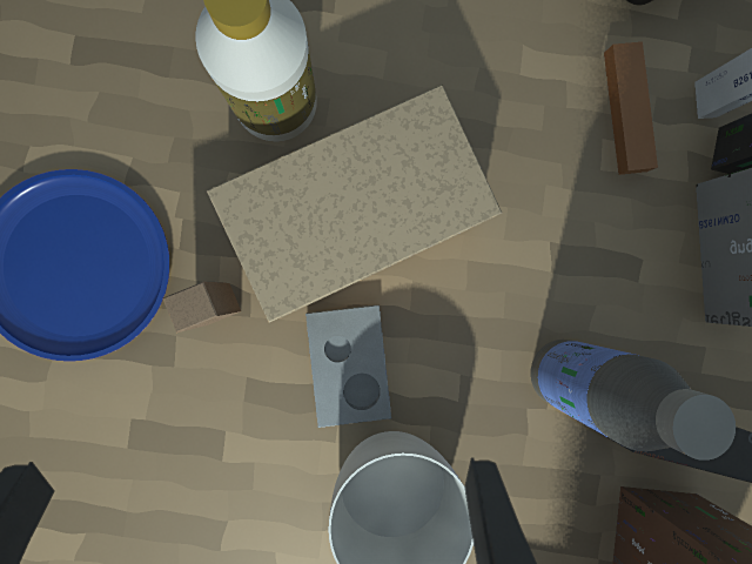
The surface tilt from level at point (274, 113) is 90°.
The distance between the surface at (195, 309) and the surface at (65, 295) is 5 in.
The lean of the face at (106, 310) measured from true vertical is 90°.
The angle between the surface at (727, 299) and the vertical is 0°.
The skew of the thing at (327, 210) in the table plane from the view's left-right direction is 25°.
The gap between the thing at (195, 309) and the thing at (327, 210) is 1 in.
